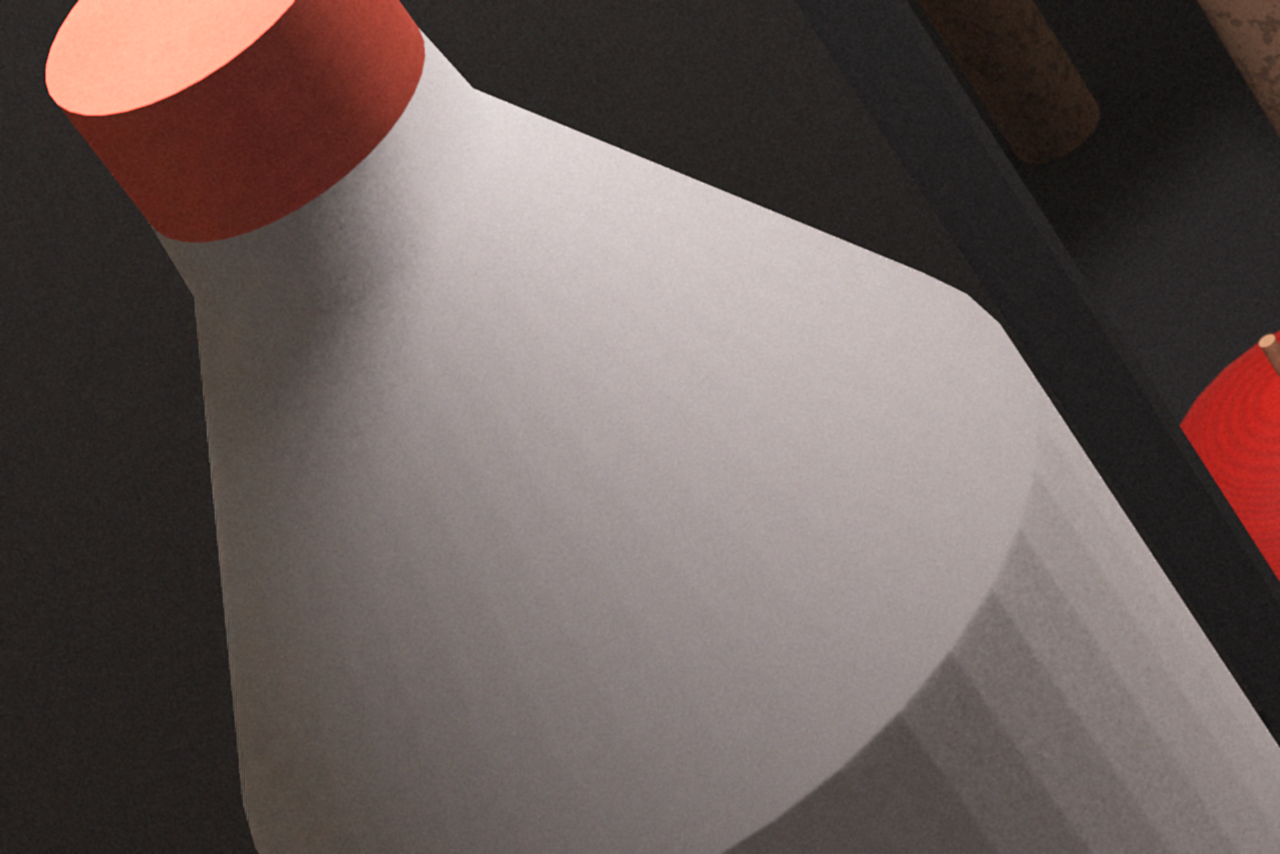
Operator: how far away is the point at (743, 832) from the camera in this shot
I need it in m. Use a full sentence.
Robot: Looking through the camera, the point at (743, 832) is about 0.470 m away.
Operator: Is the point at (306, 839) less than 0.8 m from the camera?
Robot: Yes
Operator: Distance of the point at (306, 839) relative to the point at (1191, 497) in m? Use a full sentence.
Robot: distance from the point at (1191, 497) to the point at (306, 839) is roughly 0.172 m
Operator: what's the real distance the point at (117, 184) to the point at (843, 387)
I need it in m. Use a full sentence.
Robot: The point at (843, 387) lies at a distance from the point at (117, 184) of about 0.140 m.
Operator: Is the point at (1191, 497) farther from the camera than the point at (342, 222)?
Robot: Yes
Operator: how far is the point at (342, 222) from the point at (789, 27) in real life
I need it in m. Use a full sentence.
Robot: A straight line from the point at (789, 27) to the point at (342, 222) would be 0.135 m long.
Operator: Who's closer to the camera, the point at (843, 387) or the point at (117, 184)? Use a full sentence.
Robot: Of the two, the point at (843, 387) and the point at (117, 184), the one nearest the camera is the point at (843, 387).
